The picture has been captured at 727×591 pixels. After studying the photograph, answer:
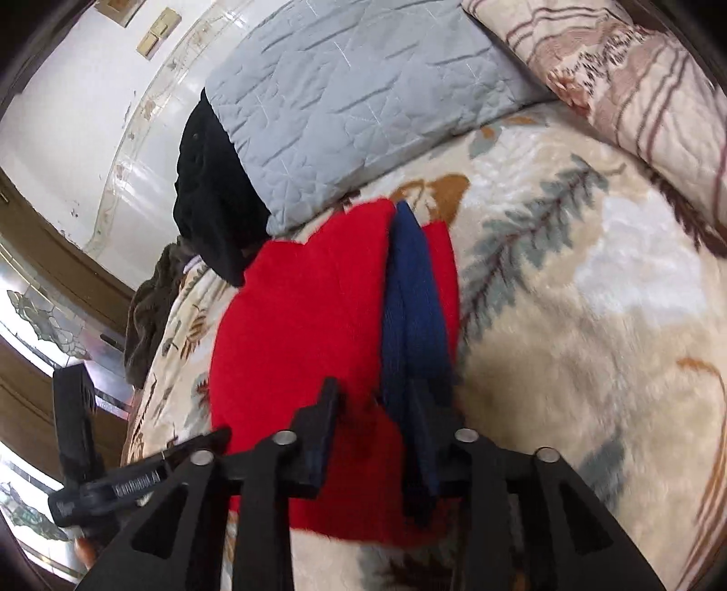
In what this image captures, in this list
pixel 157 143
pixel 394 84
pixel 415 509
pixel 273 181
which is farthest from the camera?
pixel 157 143

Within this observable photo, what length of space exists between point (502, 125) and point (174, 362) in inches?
28.40

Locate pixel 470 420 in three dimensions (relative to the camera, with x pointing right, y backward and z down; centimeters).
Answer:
(5.2, -13.2, 5.7)

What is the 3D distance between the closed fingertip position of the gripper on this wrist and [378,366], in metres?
0.011

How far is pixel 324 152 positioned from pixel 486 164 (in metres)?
0.199

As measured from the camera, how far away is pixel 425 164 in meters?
0.292

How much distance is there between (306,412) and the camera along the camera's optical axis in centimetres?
9.5

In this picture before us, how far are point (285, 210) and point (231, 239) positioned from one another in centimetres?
11.1

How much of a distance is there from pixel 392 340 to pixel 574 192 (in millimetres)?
161

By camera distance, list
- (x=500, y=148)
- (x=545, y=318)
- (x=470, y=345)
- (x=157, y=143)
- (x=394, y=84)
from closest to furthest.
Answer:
(x=545, y=318)
(x=470, y=345)
(x=500, y=148)
(x=394, y=84)
(x=157, y=143)

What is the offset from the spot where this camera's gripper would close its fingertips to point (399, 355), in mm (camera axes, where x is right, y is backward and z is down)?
(14, -5, -15)

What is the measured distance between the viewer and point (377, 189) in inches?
12.75

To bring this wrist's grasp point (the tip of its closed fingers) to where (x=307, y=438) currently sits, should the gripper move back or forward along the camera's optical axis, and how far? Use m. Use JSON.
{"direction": "back", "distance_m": 0.048}

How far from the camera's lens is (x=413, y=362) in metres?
0.135

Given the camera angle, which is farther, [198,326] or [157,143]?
[157,143]

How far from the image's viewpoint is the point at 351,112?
0.920 ft

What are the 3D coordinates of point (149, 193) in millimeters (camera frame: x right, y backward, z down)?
(-1179, -1065, -631)

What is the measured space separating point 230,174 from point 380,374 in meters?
0.426

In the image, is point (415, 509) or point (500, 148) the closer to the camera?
point (415, 509)

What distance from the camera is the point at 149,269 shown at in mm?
1060

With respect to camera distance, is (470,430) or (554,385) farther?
(554,385)

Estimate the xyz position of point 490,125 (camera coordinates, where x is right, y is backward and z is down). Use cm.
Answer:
(14.5, -25.8, -22.1)

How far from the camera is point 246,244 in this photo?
0.434 m

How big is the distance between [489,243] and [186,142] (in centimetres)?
79.8

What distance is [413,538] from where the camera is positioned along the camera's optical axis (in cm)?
9.8

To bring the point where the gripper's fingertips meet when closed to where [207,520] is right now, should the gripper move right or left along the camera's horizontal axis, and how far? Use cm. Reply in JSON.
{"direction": "left", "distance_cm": 4.1}

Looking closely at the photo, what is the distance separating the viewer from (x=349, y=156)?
0.311 m
